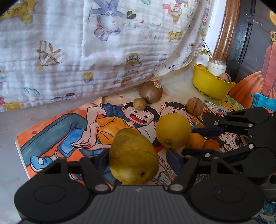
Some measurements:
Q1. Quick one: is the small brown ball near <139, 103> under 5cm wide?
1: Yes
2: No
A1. 1

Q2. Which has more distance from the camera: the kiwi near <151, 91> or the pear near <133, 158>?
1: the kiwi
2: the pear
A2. 1

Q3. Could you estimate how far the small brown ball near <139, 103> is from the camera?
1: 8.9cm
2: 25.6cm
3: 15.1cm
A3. 2

